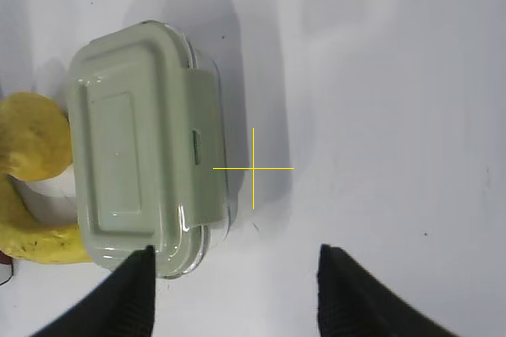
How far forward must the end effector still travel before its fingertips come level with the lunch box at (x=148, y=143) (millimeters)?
119 mm.
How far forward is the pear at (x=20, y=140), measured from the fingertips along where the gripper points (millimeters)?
210 mm.
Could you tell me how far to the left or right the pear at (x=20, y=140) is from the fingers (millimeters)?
Left: 159 mm.
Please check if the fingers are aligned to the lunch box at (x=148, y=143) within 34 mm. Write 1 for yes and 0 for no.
0
